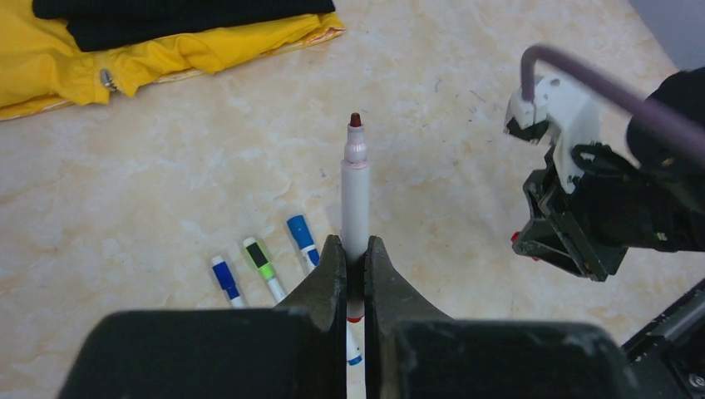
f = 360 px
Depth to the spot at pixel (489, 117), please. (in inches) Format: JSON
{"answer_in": 17.5}

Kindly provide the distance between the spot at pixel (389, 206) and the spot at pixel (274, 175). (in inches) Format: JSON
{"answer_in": 4.8}

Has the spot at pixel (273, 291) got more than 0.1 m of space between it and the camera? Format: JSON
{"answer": true}

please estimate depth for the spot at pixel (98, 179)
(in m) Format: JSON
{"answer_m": 0.320}

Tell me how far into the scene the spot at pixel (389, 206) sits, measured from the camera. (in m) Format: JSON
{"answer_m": 0.379}

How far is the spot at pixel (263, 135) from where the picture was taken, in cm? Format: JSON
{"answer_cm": 36.9}

